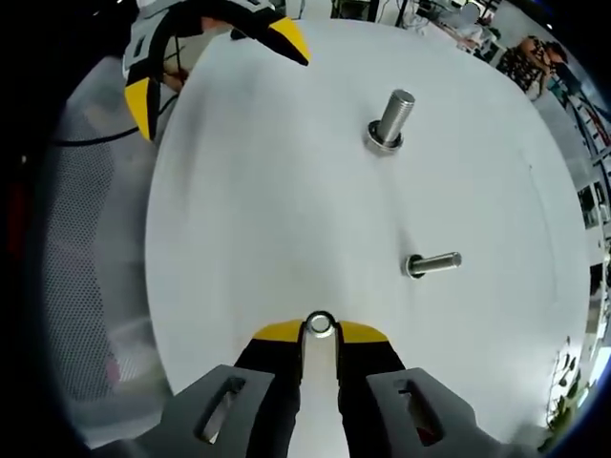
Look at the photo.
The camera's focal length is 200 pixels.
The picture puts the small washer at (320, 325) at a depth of 12.4 centimeters.
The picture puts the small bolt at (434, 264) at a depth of 11.0 centimeters.
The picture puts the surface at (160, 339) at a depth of 13.0 centimeters.
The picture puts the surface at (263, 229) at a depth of 15.5 centimeters.
